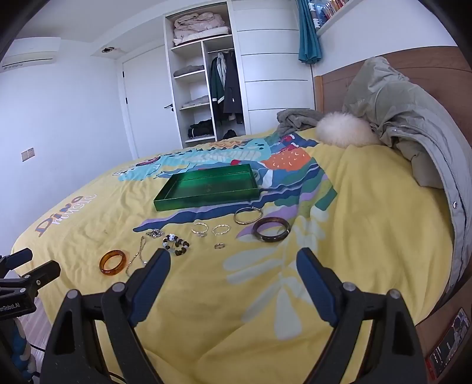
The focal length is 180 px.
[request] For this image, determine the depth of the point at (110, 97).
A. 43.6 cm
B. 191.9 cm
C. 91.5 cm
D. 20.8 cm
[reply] B. 191.9 cm
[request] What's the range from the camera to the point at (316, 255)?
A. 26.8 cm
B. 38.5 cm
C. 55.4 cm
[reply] A. 26.8 cm
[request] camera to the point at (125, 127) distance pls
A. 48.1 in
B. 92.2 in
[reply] B. 92.2 in
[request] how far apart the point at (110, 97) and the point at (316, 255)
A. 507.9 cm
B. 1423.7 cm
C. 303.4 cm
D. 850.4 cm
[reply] C. 303.4 cm
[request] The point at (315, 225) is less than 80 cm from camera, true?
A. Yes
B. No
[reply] A. Yes
